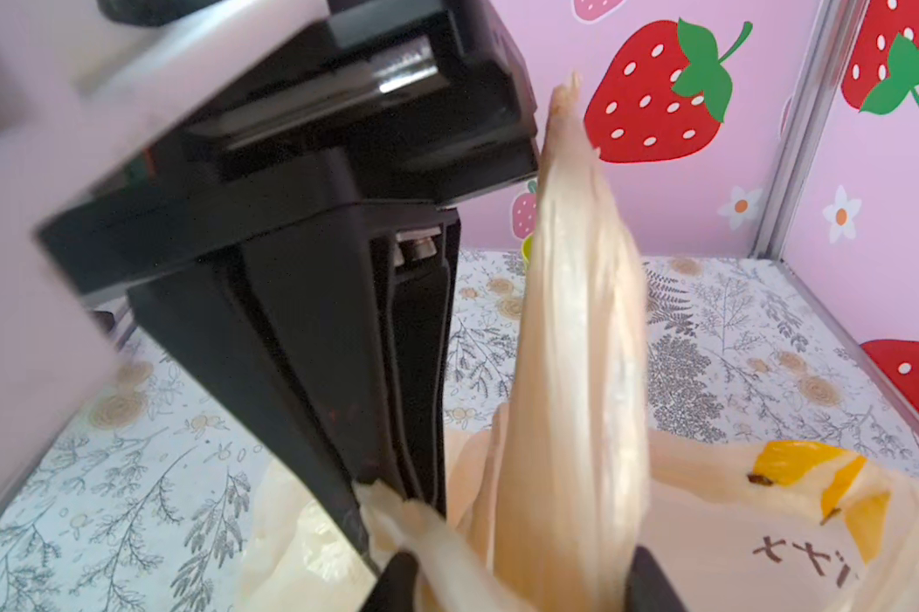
[request] Find the true width of the red fruit @ (654,116). No need to be exact. Tell me briefly.
[reply] Just about 16 cm.
[request] How far from the camera would you say the red-orange strawberry @ (910,21) is? No need to be exact. Tell me briefly.
[reply] 60 cm or so.
[request] How long would a straight line from the red-orange strawberry @ (910,21) to the red fruit @ (654,116) be? No need to be exact. Tell me briefly.
[reply] ~27 cm
